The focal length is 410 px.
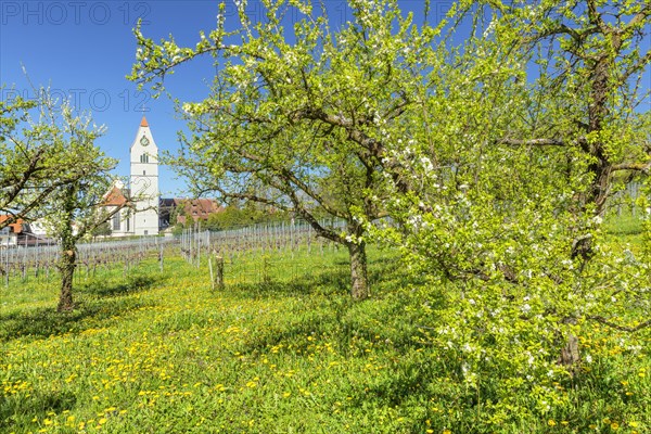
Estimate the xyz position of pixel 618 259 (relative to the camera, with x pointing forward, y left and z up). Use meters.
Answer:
(3.57, -2.58, -0.38)

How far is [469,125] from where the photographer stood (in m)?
5.04

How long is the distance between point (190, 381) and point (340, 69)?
5.48m

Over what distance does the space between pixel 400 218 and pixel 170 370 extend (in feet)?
17.5

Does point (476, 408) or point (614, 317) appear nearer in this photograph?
point (614, 317)

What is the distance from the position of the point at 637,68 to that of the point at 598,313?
312 cm

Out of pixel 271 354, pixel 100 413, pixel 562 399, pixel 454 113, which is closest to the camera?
pixel 562 399

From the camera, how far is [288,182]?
11.0m

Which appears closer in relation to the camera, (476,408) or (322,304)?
(476,408)

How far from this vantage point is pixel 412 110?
709 centimetres

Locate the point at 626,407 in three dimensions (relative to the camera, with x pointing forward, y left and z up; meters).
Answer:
(4.41, -3.28, -2.07)

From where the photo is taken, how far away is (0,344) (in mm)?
10312

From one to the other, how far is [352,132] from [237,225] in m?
42.2

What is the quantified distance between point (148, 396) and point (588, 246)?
6.38m

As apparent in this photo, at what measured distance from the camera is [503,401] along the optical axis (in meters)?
3.49

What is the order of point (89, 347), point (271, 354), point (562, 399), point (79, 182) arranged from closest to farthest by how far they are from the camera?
point (562, 399) < point (271, 354) < point (89, 347) < point (79, 182)

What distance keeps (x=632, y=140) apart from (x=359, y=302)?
7.19m

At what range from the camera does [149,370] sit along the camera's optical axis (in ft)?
23.9

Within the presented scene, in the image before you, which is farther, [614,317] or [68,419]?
[68,419]

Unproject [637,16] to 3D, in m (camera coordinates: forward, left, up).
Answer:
(5.07, -3.90, 2.50)

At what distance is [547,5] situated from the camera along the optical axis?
16.6ft

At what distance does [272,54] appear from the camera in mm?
5473

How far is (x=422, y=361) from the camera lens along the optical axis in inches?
250
